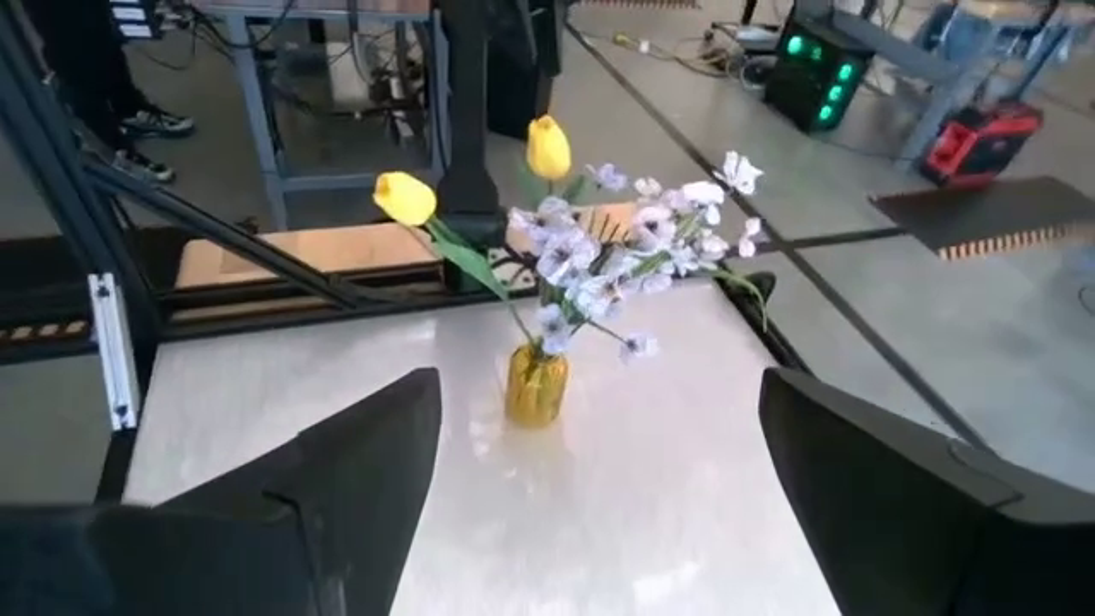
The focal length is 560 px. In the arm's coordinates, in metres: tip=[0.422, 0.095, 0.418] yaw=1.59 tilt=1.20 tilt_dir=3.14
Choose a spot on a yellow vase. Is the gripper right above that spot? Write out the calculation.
Yellow vase: at (538, 385)
Where the gripper would land: below the picture
Error right in the picture ~ 0.004 m
Error up in the picture ~ 0.289 m
Picture right, in the arm's axes = (cos(yaw), sin(yaw)) = (cos(1.59), sin(1.59)) = (-0.019, 1.000)
Picture up, in the arm's axes = (-sin(yaw), cos(yaw)) = (-1.000, -0.019)
Move = error right * picture right + error up * picture up = 0.004 * (-0.019, 1.000) + 0.289 * (-1.000, -0.019) = (-0.289, -0.001) m
Target = tip + move = (0.422, 0.095) + (-0.289, -0.001) = (0.133, 0.094) m
Length of the move = sqrt((-0.289)**2 + (-0.001)**2) = 0.289 m
Lined up (within 0.02 m)? 0.289 >= 0.02, so no
